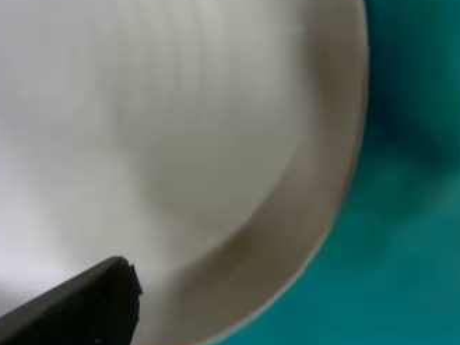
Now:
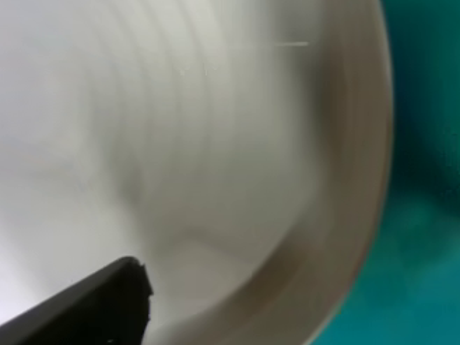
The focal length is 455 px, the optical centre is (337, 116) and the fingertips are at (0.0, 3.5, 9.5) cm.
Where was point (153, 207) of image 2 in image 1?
[154, 167]
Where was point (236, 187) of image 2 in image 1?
[229, 150]
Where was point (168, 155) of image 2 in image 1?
[168, 124]
